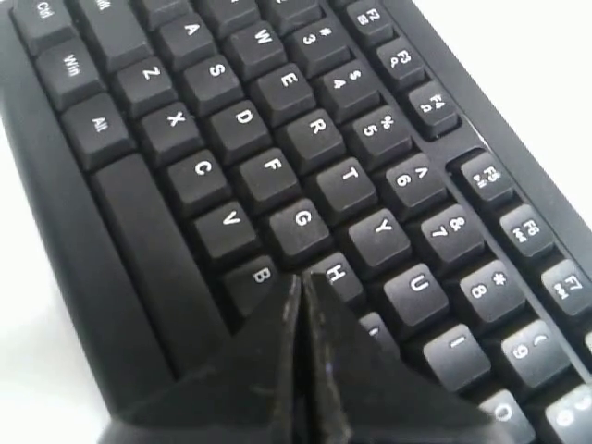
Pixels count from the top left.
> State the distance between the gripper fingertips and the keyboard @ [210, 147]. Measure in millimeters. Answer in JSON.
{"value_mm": 62}
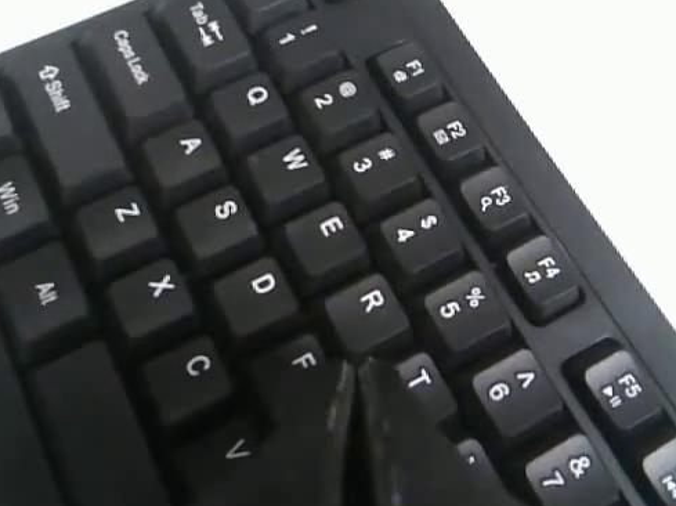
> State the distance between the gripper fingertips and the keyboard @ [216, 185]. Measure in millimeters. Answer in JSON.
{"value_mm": 66}
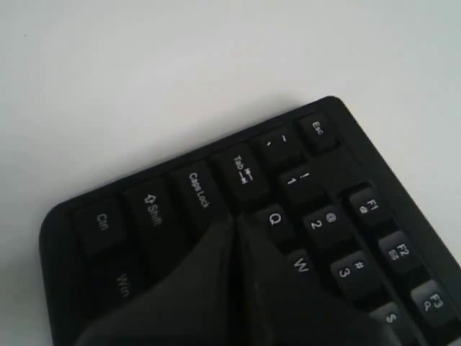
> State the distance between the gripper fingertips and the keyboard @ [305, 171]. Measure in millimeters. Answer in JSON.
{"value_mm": 47}
